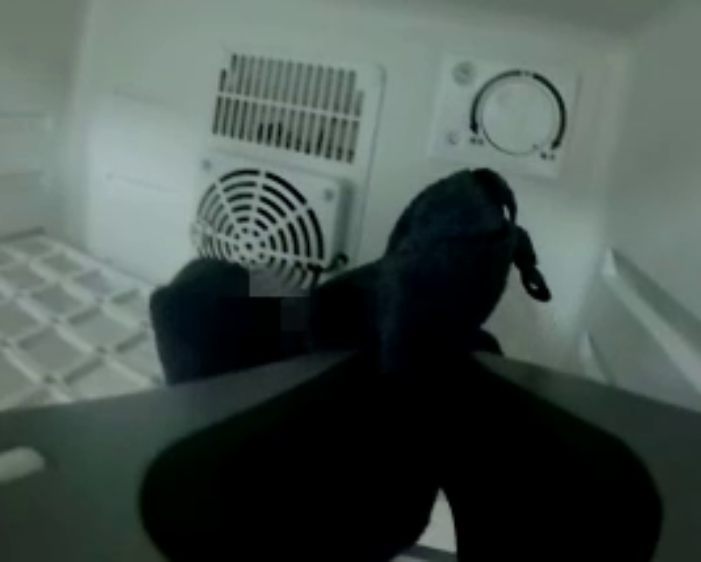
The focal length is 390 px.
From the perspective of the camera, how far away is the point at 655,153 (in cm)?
11.4

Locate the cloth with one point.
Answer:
(452, 253)

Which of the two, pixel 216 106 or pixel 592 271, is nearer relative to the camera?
pixel 592 271

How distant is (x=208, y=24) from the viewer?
0.191m

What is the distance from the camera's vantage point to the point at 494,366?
92 mm

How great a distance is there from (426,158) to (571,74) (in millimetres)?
80

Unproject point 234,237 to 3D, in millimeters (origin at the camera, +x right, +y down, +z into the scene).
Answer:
(-65, -22, 222)

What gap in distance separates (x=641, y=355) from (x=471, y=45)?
0.148m

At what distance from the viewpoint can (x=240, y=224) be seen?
218 mm

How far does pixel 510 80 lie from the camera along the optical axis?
153 mm

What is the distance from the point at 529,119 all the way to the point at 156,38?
0.734ft

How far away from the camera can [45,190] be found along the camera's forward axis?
9.96 inches

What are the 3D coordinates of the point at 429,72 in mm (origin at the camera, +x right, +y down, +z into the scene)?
(36, -97, 165)

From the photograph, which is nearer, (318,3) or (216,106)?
(318,3)

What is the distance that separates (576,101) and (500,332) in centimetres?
12.0

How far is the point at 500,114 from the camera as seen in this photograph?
16.1cm

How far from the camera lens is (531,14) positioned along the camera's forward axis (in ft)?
0.430

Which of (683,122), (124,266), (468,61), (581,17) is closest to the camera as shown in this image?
(683,122)
